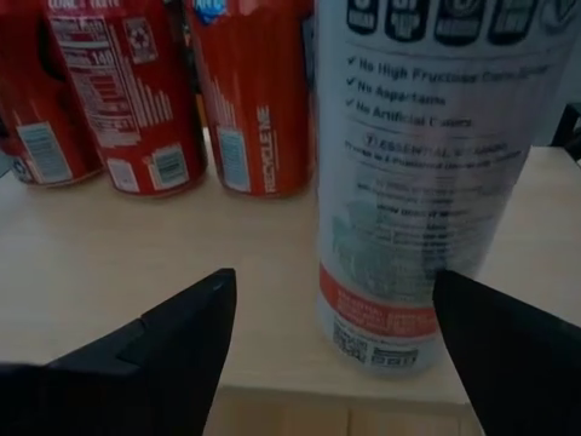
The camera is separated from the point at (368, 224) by 10.3 cm.
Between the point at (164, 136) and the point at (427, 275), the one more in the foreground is the point at (427, 275).
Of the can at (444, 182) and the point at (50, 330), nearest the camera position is the can at (444, 182).
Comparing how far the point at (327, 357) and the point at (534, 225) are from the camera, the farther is the point at (534, 225).
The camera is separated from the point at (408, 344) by 12.9 cm.
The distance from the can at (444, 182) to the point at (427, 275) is 3.1 cm.
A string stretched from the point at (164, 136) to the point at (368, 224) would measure 15.8 cm.
